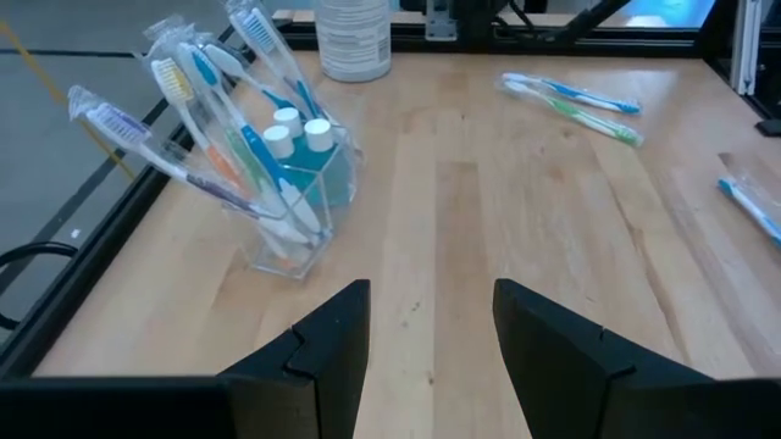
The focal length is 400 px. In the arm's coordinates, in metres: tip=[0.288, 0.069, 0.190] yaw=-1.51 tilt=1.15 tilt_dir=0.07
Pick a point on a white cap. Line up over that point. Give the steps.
White cap: pixel (319, 126)
Going straight down, the gripper lands: below the picture
Offset right in the picture ≈ -0.078 m
Offset up in the picture ≈ 0.239 m
Picture right, in the arm's axes = (cos(yaw), sin(yaw)) = (cos(-1.51), sin(-1.51)) = (0.061, -0.998)
Picture up, in the arm's axes = (-sin(yaw), cos(yaw)) = (0.998, 0.061)
Move = offset right × picture right + offset up × picture up = -0.078 × (0.061, -0.998) + 0.239 × (0.998, 0.061) = (0.234, 0.092) m
Goal = tip + move = (0.288, 0.069) + (0.234, 0.092) = (0.522, 0.161) m
Distance to move = √(0.234² + 0.092²) = 0.251 m
Lined up already (within 0.02 m)? 0.251 ≥ 0.02, so no
